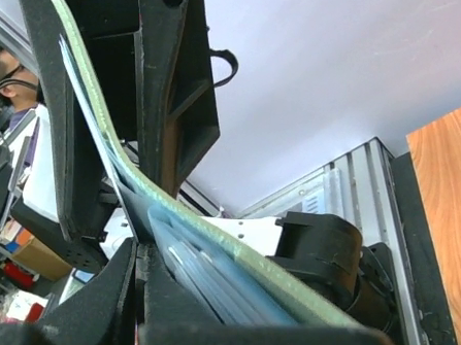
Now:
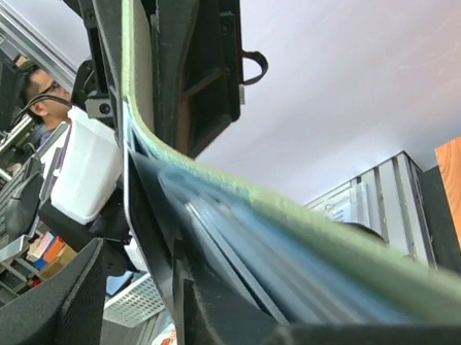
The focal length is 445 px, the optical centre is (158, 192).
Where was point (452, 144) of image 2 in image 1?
[423, 131]
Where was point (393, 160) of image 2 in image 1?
[366, 146]
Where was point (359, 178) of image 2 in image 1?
[332, 164]
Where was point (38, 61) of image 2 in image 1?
[4, 43]
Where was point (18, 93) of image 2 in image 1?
out of view
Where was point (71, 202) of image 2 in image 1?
[44, 201]
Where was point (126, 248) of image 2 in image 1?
[101, 245]
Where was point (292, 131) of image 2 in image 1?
[266, 117]
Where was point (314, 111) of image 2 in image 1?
[288, 97]
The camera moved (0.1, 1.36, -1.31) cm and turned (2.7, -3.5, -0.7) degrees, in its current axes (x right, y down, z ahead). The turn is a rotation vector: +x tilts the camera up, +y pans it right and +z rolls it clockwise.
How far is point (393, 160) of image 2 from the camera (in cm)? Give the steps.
Same point in image 1: (366, 146)
Lens distortion: small
Corrected for the turn = (366, 146) rotated by (-2.7, 3.5, 0.7) degrees = (400, 169)
Parallax in y = 169 - 160 = 9 px, too small to triangulate
Depth by eye ≈ 65.8 cm
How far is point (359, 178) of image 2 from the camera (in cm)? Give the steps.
Same point in image 1: (332, 164)
Lens distortion: small
Corrected for the turn = (332, 164) rotated by (-2.7, 3.5, 0.7) degrees = (364, 187)
Parallax in y = 187 - 178 = 9 px, too small to triangulate
Depth by eye ≈ 69.3 cm
